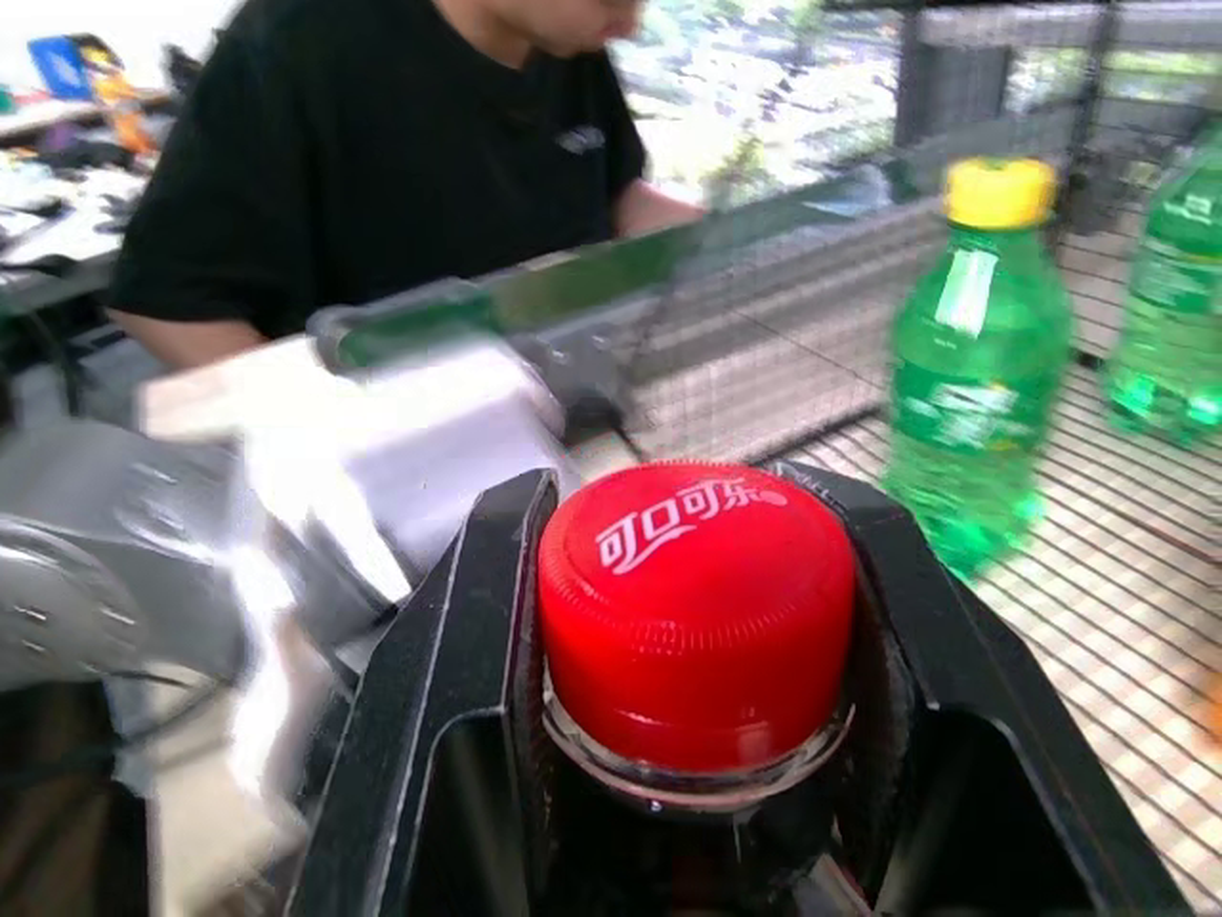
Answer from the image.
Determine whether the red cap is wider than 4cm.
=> nope
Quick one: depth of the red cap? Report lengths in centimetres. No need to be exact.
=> 6cm
